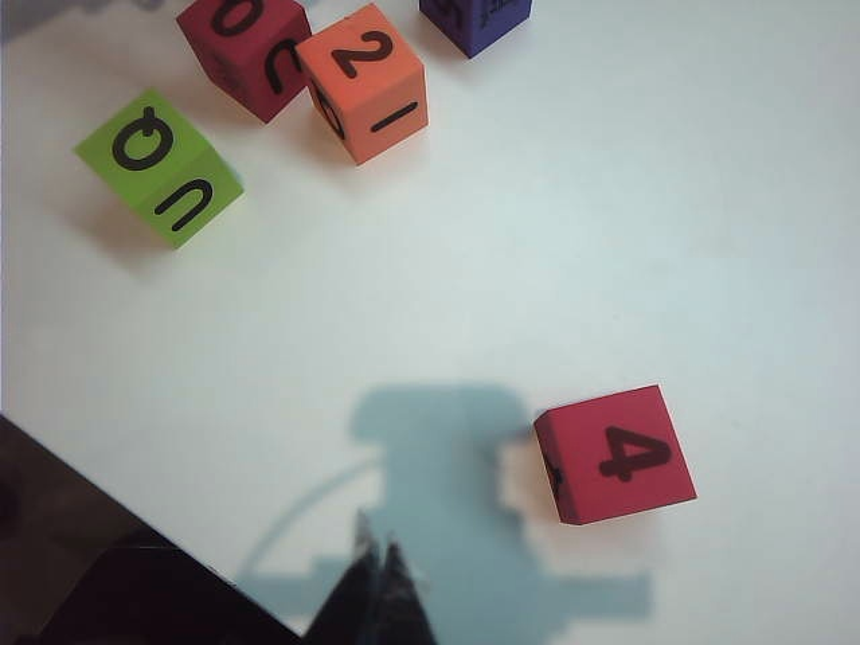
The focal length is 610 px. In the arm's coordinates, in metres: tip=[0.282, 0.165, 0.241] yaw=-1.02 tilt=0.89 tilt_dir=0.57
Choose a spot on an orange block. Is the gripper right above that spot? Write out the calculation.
Orange block: at (363, 70)
Where the gripper would land: (430, 544)
Offset right in the picture ≈ -0.039 m
Offset up in the picture ≈ 0.231 m
Picture right, in the arm's axes = (cos(yaw), sin(yaw)) = (cos(-1.02), sin(-1.02)) = (0.523, -0.852)
Picture up, in the arm's axes = (-sin(yaw), cos(yaw)) = (0.852, 0.523)
Move = offset right * picture right + offset up * picture up = -0.039 * (0.523, -0.852) + 0.231 * (0.852, 0.523) = (0.176, 0.154) m
Target = tip + move = (0.282, 0.165) + (0.176, 0.154) = (0.458, 0.319) m
Length of the move = sqrt(0.176^2 + 0.154^2) = 0.234 m
Lined up (within 0.02 m)? 0.234 >= 0.02, so no
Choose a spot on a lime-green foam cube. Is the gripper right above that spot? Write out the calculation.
Lime-green foam cube: at (159, 164)
Where the gripper would land: (430, 544)
Offset right in the picture ≈ -0.139 m
Offset up in the picture ≈ 0.176 m
Picture right, in the arm's axes = (cos(yaw), sin(yaw)) = (cos(-1.02), sin(-1.02)) = (0.523, -0.852)
Picture up, in the arm's axes = (-sin(yaw), cos(yaw)) = (0.852, 0.523)
Move = offset right * picture right + offset up * picture up = -0.139 * (0.523, -0.852) + 0.176 * (0.852, 0.523) = (0.077, 0.210) m
Target = tip + move = (0.282, 0.165) + (0.077, 0.210) = (0.359, 0.375) m
Length of the move = sqrt(0.077^2 + 0.210^2) = 0.224 m
Lined up (within 0.02 m)? 0.224 >= 0.02, so no
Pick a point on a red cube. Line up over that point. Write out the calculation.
Red cube: at (613, 460)
Where the gripper would land: (430, 544)
Offset right in the picture ≈ 0.079 m
Offset up in the picture ≈ 0.036 m
Picture right, in the arm's axes = (cos(yaw), sin(yaw)) = (cos(-1.02), sin(-1.02)) = (0.523, -0.852)
Picture up, in the arm's axes = (-sin(yaw), cos(yaw)) = (0.852, 0.523)
Move = offset right * picture right + offset up * picture up = 0.079 * (0.523, -0.852) + 0.036 * (0.852, 0.523) = (0.072, -0.048) m
Target = tip + move = (0.282, 0.165) + (0.072, -0.048) = (0.354, 0.117) m
Length of the move = sqrt(0.072^2 + (-0.048)^2) = 0.087 m
Lined up already (within 0.02 m)? 0.087 >= 0.02, so no
